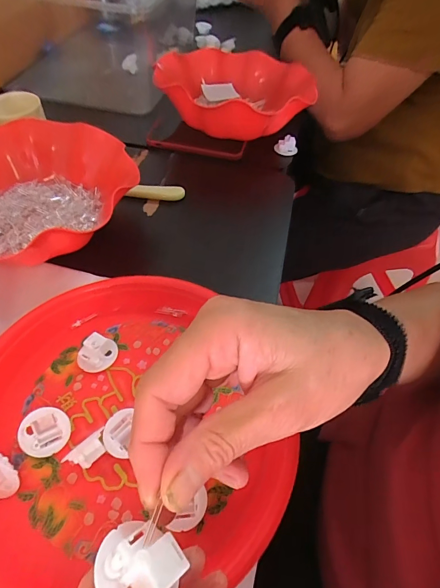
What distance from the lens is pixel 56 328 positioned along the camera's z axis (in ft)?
1.031

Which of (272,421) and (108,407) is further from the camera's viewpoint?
(108,407)

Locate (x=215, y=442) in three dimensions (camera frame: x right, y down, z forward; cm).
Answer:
(-0.2, 5.9, 14.3)

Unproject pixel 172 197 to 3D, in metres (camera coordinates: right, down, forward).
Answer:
(-0.059, -0.121, 0.449)

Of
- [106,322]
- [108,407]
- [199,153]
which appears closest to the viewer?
[108,407]

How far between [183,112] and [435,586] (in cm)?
53.8

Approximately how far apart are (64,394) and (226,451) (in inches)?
7.52

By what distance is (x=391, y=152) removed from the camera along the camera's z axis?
0.646 metres

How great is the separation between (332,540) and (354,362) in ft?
0.884

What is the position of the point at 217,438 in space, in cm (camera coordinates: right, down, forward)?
(-0.1, 5.8, 14.4)

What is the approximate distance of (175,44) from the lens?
0.727 m

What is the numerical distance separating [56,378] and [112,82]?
1.765 ft

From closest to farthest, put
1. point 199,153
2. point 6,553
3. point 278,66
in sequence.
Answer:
point 6,553
point 199,153
point 278,66

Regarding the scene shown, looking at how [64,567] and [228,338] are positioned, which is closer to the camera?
[228,338]

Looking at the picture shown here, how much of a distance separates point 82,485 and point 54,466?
2.5cm

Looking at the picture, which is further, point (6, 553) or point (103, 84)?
point (103, 84)

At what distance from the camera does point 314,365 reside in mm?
151

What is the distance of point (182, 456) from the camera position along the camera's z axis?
0.140 m

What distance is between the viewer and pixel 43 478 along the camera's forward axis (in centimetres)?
25.0

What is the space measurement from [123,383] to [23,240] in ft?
0.652

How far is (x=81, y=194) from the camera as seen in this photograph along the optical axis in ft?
1.404

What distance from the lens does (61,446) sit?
258 millimetres

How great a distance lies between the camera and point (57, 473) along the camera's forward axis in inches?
9.90
